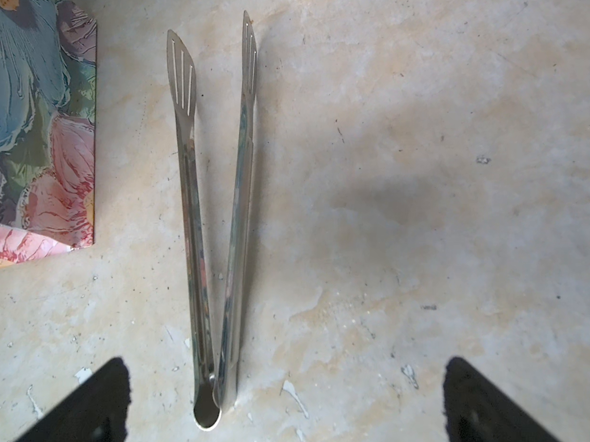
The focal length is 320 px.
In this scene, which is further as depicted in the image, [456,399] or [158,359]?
[158,359]

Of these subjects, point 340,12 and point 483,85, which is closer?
point 483,85

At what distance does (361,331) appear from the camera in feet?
0.62

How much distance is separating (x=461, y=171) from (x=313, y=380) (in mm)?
142

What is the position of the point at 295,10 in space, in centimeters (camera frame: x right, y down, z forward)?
(0.1, -15.6, 24.0)

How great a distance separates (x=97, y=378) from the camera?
80 mm

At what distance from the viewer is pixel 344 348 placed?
18.9 cm

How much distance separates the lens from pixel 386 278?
0.627 ft

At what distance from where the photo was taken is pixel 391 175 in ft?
0.66

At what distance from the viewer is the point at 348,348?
7.44 inches

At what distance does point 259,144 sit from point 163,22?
0.16 meters

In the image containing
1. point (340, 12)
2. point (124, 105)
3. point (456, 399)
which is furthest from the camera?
point (124, 105)

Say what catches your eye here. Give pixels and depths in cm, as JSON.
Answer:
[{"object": "table", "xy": [499, 162], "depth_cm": 19.0}]

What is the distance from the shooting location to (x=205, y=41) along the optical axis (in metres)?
0.26

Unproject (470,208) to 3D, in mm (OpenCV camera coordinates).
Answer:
(100, -8, 189)

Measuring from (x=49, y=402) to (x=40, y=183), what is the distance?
142 mm

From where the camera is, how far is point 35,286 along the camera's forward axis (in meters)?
0.24

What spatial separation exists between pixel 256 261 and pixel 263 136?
3.30 inches
